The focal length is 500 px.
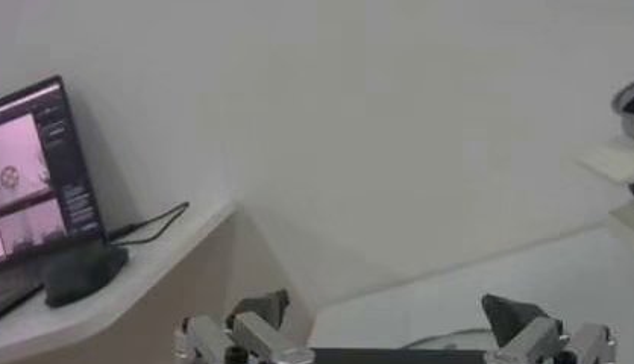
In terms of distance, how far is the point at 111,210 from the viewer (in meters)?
0.815

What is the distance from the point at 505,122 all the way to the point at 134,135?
54.2 cm

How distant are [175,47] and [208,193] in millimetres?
215

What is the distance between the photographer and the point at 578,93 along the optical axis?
62.7 centimetres

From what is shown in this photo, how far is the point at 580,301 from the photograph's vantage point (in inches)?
20.82

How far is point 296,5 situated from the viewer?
677 mm

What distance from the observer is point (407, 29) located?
2.146 ft

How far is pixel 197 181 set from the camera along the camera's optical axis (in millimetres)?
772

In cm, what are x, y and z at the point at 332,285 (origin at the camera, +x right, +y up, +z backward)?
(2.6, -15.9, -76.9)

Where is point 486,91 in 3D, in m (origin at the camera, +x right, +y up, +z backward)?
(0.228, 0.122, -0.652)

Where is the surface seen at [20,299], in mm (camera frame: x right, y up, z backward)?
(-336, -134, -603)

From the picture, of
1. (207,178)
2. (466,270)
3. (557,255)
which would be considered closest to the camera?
(557,255)

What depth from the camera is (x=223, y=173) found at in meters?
0.760

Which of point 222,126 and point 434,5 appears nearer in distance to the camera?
point 434,5

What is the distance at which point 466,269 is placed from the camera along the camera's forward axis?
698mm

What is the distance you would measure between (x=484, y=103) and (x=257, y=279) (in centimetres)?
43.3

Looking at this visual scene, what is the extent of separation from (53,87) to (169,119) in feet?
0.559

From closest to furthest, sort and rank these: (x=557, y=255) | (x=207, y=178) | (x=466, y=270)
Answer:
(x=557, y=255) → (x=466, y=270) → (x=207, y=178)

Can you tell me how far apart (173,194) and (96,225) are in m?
0.114

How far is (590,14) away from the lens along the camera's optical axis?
0.601 meters

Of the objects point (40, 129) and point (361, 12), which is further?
point (40, 129)

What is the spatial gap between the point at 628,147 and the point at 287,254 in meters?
0.518

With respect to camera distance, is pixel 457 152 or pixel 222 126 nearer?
pixel 457 152
